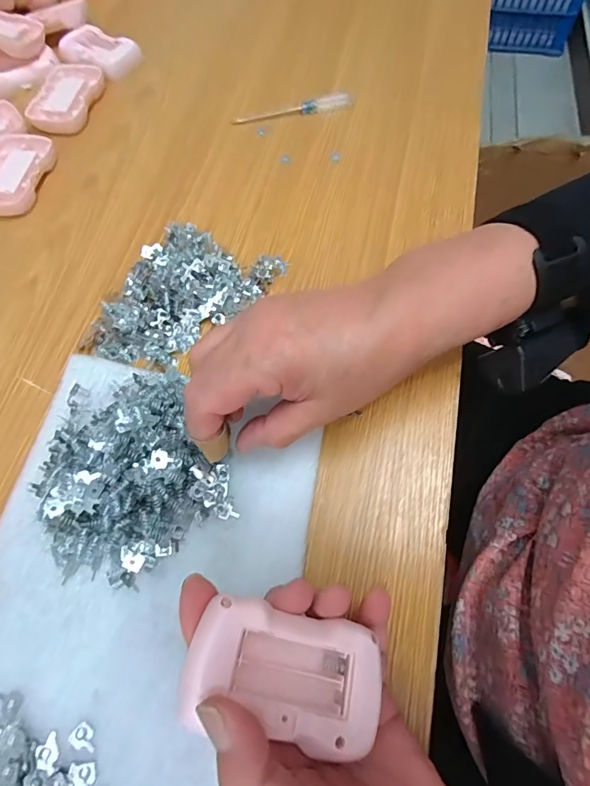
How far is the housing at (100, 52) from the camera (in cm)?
46.6
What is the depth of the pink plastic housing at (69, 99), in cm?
43.5
